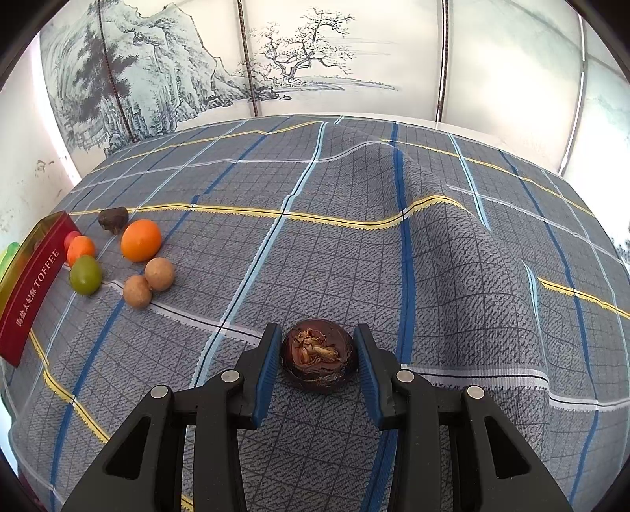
Q1. If I'm looking through this camera, how far away is the spot at pixel [454, 341], in mm? Roughly is fine. Leave out the unit.
A1. 104

Q2. If I'm looking through this camera, how far away is the spot at pixel [331, 59], in mm? Roughly is fine. Leave out the unit.
A2. 423

Q3. If I'm looking through this camera, how far away is the spot at pixel [477, 362], in mm? Roughly is fine. Leave out the unit.
A3. 83

Q4. If I'm looking through this camera, how far away is the spot at pixel [516, 296], in mm? Roughly is fine. Leave out the unit.
A4. 89

Q5. If I'm looking through this camera, how far away is the spot at pixel [461, 308], in mm? Roughly is fine. Leave out the unit.
A5. 108

Q6. If I'm looking through this camera, how far away is the spot at pixel [462, 159], in mm? Roughly is fine. Leave out the unit.
A6. 274

Q7. Looking at this photo, what's the depth of the spot at pixel [331, 397], in mm? Roughly is fine. Leave out the unit.
A7. 108

Q8. Calculate the distance from the spot at pixel [477, 362] to the spot at pixel [454, 341]. [mm] Roughly is fine. Leave out the unit.
A8. 21

